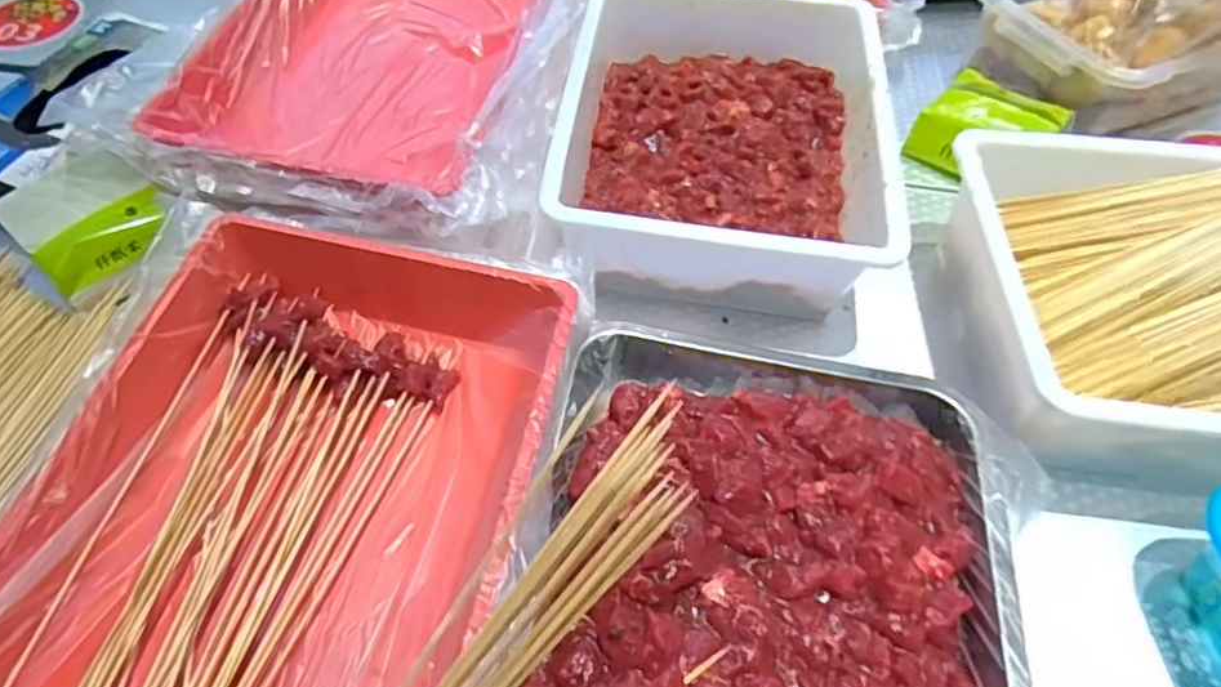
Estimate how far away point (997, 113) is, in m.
0.622
